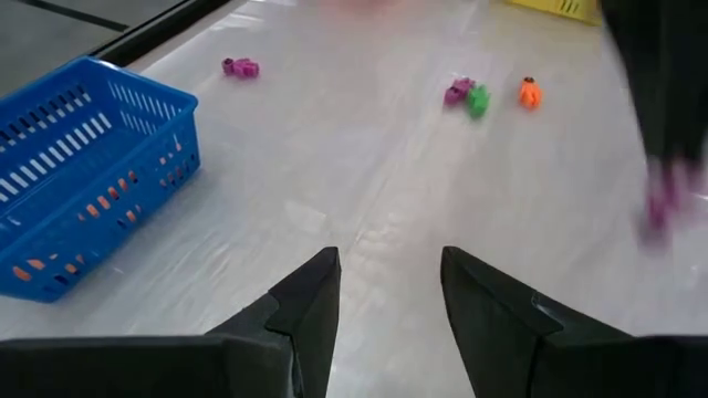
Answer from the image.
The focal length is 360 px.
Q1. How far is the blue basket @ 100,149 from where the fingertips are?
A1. Roughly 25.2 centimeters.

